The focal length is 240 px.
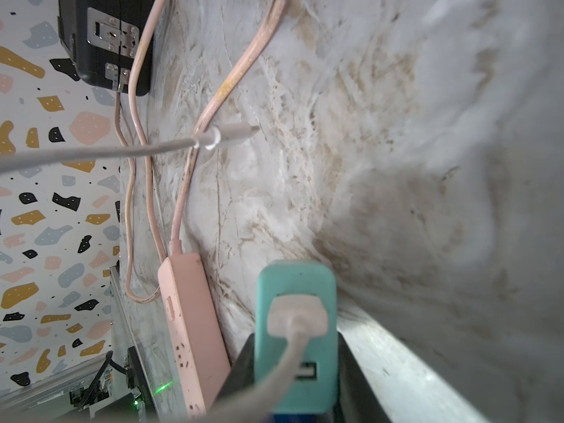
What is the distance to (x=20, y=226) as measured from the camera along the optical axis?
46.8 cm

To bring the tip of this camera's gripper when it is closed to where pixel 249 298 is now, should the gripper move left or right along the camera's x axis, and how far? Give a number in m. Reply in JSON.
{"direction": "left", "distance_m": 0.029}

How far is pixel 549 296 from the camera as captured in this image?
2.40 inches

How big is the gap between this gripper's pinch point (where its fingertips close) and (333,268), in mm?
36

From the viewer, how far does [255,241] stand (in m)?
0.159

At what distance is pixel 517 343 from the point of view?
0.066 meters

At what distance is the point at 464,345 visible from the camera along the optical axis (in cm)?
7.6

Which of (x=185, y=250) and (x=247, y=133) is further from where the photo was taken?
(x=185, y=250)

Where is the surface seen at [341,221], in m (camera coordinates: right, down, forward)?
(0.028, 0.004, 0.108)

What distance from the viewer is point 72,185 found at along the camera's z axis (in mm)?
486

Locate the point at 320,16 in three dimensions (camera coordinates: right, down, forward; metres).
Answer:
(0.018, -0.084, 0.107)

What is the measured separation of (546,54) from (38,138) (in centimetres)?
61.6

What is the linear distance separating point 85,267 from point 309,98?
0.668 metres

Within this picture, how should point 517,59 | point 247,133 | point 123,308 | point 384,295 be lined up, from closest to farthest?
1. point 517,59
2. point 384,295
3. point 247,133
4. point 123,308

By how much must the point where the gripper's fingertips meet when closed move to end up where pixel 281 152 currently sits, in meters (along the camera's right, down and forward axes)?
(-0.006, -0.081, 0.038)

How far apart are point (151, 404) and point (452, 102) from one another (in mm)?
537

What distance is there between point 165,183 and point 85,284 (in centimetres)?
49.5

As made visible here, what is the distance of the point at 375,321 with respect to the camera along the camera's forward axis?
0.326 feet

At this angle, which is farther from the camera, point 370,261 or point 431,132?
point 370,261

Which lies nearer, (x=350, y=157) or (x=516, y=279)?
(x=516, y=279)

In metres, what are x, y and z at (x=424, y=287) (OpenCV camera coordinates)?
(0.052, 0.026, 0.084)

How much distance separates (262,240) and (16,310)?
26.71 inches

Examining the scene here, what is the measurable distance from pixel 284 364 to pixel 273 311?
0.014m

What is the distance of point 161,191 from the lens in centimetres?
28.3

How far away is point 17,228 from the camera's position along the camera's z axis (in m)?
0.467

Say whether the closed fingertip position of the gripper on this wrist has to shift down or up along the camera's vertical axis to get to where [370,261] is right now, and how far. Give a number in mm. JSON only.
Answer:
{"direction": "up", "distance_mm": 30}

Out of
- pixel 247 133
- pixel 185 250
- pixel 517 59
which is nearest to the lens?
pixel 517 59
